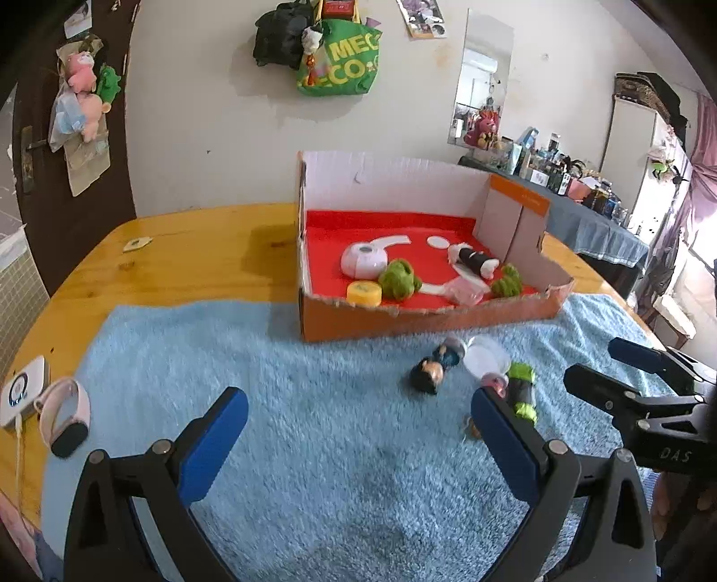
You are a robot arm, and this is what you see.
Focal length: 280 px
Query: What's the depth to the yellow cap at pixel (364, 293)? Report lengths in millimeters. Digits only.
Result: 234
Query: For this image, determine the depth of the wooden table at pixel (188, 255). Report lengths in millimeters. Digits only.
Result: 306
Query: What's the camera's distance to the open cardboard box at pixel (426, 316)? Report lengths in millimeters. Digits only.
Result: 200
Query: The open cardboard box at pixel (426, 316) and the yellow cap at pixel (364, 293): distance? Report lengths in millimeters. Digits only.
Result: 60
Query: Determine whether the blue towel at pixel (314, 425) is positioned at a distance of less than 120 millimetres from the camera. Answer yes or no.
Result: no
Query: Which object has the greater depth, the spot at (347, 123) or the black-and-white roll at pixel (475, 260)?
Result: spot at (347, 123)
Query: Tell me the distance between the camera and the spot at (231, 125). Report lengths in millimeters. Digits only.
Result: 1013
